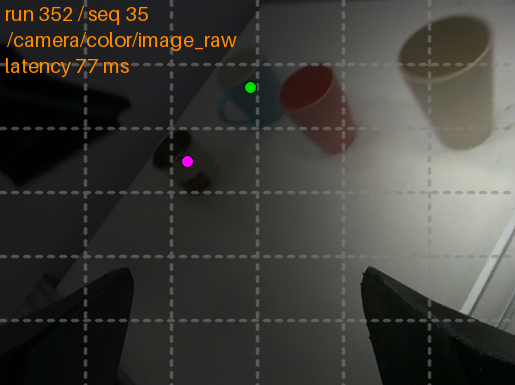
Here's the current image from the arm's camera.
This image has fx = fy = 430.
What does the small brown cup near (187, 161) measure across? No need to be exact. 7 cm wide.
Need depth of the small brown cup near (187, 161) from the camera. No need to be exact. About 64 cm from the camera.
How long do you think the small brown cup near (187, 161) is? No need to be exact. I'd say 10 cm.
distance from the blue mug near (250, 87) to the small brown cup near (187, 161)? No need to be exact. They're about 14 cm apart.
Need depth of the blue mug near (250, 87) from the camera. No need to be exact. Close to 62 cm.
